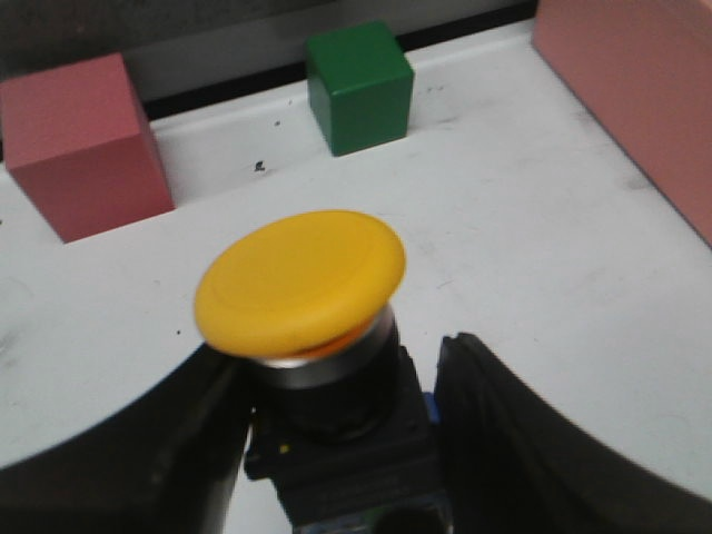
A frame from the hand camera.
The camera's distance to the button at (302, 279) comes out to 0.10 meters.
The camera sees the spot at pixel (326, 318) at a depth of 0.09 meters.
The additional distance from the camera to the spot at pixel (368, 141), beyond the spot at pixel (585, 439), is 0.25 meters.
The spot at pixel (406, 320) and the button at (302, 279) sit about 0.18 meters from each other.
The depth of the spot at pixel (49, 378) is 0.25 meters.
